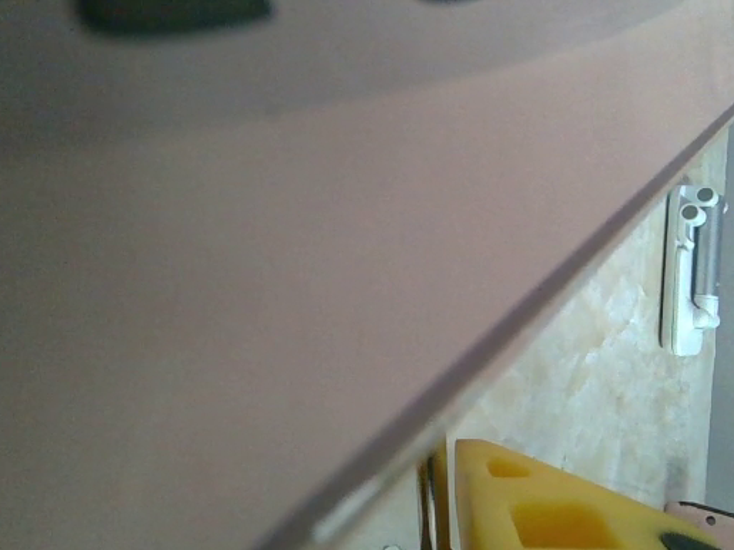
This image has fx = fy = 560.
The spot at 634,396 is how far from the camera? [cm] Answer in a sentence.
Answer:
The distance between the lens and the spot at 634,396 is 32.4cm.
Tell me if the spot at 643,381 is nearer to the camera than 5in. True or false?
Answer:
false
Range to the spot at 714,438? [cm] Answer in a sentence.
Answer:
Measured from the camera, the spot at 714,438 is 54.2cm away.
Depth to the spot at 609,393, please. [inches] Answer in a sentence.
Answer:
The spot at 609,393 appears at a camera distance of 11.5in.
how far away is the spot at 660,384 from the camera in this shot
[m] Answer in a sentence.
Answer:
The camera is separated from the spot at 660,384 by 0.365m.
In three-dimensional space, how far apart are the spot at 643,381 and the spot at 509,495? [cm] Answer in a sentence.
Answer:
Measured in 3D, the distance from the spot at 643,381 to the spot at 509,495 is 30.5cm.
